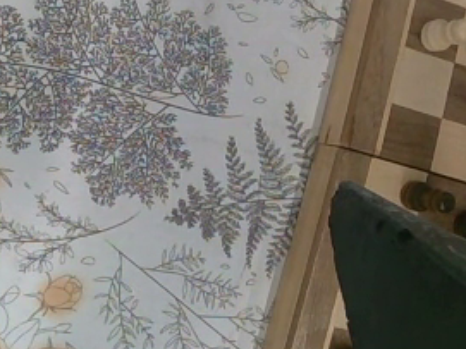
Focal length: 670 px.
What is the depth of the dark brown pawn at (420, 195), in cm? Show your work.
Real span ~ 2.6 cm
Edges: (401, 194), (454, 198)
Apparent span = sqrt((454 - 401)**2 + (198 - 194)**2) = 53 px
Depth = focal length * real span / apparent span = 670 * 2.6 / 53 = 32.9 cm
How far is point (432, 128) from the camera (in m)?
0.345
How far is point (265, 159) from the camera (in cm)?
35.1
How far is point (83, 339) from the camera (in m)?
0.329
